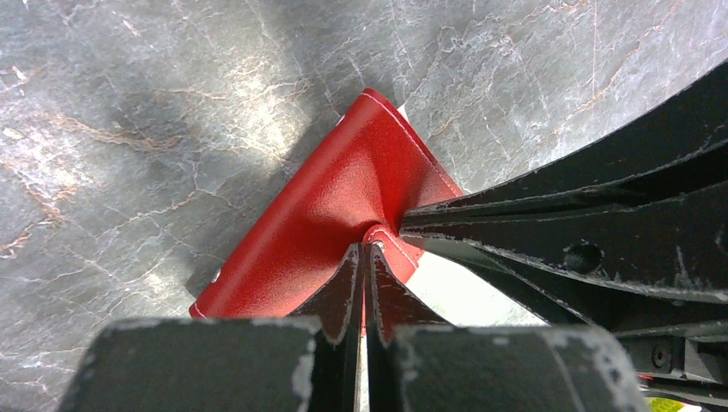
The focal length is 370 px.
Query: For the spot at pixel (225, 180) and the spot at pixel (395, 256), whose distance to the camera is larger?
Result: the spot at pixel (395, 256)
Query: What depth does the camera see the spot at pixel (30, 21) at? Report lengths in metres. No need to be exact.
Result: 0.09 m
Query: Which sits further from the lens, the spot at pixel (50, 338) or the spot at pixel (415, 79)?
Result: the spot at pixel (415, 79)
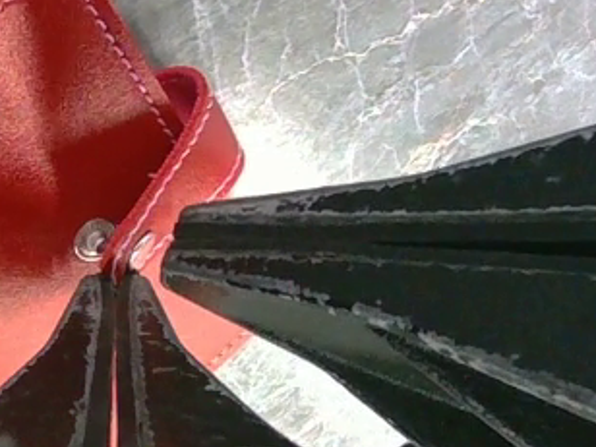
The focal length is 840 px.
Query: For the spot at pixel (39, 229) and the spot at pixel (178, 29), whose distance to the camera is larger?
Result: the spot at pixel (178, 29)
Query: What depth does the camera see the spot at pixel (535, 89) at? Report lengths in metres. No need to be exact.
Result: 0.24 m
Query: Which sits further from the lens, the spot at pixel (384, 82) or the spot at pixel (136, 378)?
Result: the spot at pixel (384, 82)
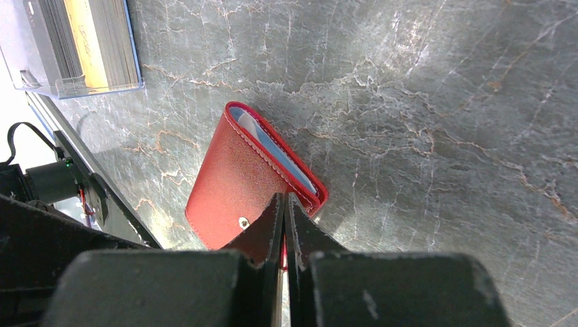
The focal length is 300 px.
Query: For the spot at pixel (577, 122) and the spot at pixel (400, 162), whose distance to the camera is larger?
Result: the spot at pixel (400, 162)
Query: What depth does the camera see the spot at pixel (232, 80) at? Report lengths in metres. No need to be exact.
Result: 0.18 m
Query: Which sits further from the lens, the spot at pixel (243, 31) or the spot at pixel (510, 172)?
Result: the spot at pixel (243, 31)
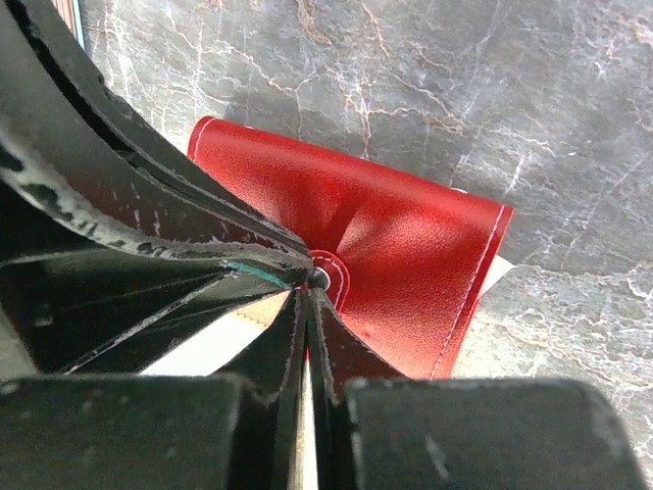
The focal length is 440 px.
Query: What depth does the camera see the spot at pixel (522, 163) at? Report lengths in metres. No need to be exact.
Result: 0.12 m
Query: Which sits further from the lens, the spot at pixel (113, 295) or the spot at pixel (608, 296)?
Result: the spot at pixel (608, 296)
